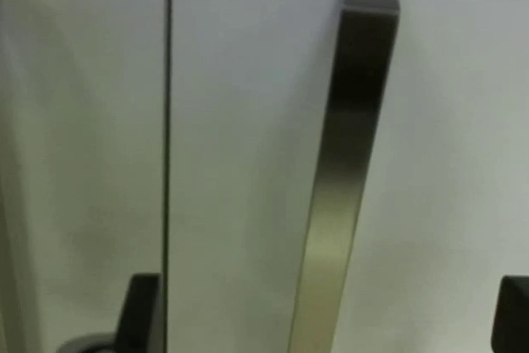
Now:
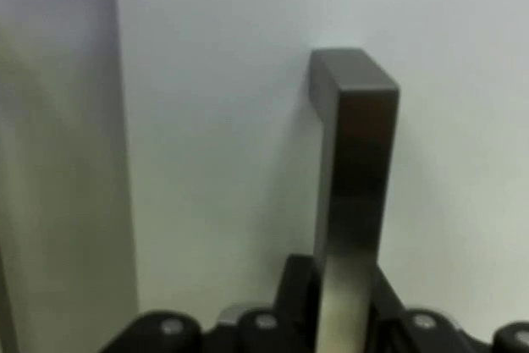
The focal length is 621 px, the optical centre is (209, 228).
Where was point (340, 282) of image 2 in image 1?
moved
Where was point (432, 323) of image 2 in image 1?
on the gripper
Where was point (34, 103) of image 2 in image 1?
[51, 46]
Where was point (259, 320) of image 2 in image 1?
on the gripper
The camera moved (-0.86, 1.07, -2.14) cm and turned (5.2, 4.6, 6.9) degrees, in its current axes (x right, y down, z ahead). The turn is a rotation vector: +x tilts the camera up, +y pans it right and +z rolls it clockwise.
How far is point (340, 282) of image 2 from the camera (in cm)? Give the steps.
Same point in image 1: it moved, so can't triangulate
Depth ≈ 13.8 cm
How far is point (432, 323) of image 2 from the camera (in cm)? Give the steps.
Same point in image 1: it moves with the camera, so can't triangulate
Depth ≈ 12.8 cm
